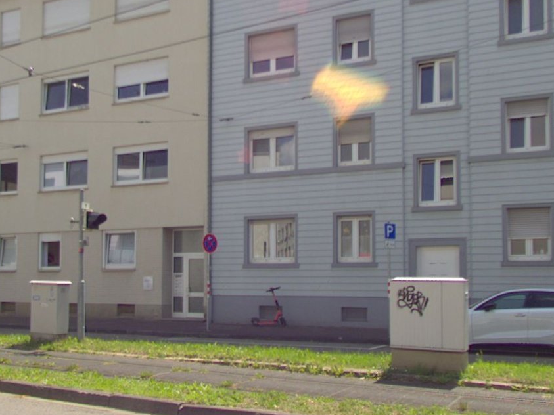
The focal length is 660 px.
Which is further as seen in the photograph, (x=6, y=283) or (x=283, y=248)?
(x=6, y=283)

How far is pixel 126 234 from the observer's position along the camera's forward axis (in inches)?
939

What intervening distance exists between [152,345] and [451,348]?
5.11 metres

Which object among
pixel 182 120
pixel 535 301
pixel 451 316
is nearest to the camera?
pixel 451 316

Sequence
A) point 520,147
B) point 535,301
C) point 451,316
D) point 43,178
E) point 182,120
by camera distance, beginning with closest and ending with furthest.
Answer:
point 451,316 → point 535,301 → point 520,147 → point 182,120 → point 43,178

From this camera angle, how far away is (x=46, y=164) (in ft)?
82.6

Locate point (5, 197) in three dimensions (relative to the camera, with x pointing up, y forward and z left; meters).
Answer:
(0.43, 25.53, 10.95)

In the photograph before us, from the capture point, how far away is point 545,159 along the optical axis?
18667 mm

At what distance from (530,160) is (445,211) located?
2.52 metres

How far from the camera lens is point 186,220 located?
23.2 metres

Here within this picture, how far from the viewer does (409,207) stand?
1995cm

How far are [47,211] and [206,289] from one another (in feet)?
24.6

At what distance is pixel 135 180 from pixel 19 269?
20.6ft

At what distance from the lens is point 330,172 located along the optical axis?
68.0 ft

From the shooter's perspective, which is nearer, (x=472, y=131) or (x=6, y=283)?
(x=472, y=131)

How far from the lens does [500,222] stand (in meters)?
18.9

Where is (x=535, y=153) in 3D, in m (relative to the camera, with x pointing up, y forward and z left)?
(1.39, 18.76, -6.90)

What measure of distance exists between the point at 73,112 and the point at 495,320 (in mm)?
17092

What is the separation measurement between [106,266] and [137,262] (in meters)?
1.32

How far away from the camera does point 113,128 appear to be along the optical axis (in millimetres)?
23890

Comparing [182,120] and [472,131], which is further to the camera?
[182,120]

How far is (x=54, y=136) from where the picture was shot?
24853 millimetres

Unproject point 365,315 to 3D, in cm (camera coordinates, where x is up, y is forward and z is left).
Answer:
(-306, 1926, -253)
